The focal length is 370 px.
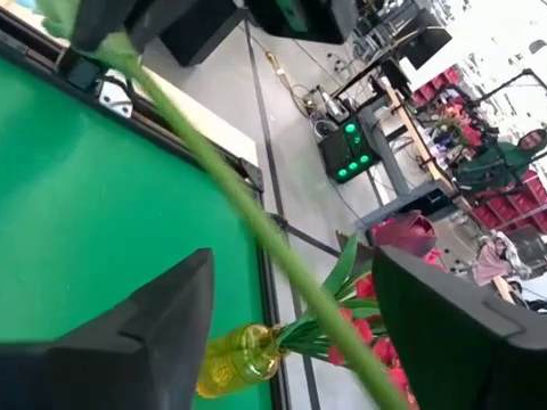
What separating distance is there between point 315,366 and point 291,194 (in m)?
1.172

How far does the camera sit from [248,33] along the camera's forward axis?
12.216ft

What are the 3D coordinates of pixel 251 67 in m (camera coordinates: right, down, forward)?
(-0.206, -1.250, 3.327)

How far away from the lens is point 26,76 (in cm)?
46.0

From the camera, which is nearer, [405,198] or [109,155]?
[109,155]

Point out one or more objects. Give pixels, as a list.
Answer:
- stem (229, 187)

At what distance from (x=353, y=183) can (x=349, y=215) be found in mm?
503

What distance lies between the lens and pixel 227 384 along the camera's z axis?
42.0 cm

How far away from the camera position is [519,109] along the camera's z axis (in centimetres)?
358.2

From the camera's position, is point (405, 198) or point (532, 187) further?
point (532, 187)

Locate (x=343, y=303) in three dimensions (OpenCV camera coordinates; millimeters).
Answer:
(58, 82, 309)

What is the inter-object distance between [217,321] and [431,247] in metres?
0.336

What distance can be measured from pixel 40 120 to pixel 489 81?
14.817ft

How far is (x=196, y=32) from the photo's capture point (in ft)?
7.550

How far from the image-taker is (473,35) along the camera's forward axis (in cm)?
418.1

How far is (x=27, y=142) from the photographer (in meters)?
0.416

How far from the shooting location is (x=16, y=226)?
0.363 meters

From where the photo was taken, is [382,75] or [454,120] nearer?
[454,120]
